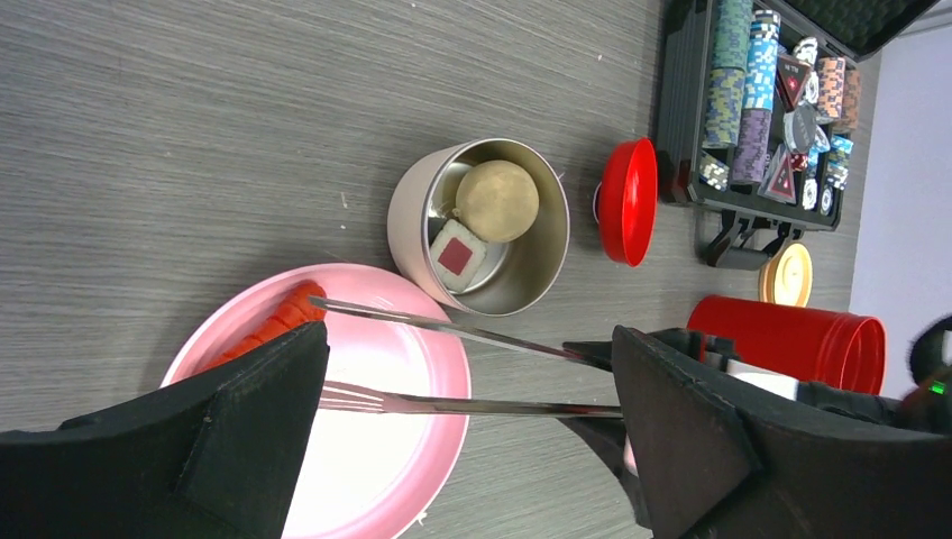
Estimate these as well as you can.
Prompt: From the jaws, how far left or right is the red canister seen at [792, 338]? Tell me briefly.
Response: Estimate: 30.6 cm right.

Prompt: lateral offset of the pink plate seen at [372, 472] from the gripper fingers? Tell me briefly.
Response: Probably 7.1 cm left.

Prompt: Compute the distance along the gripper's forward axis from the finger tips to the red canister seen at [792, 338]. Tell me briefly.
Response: About 16.5 cm, forward only.

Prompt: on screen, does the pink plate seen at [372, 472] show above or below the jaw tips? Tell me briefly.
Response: The pink plate seen at [372, 472] appears below the jaw tips in the picture.

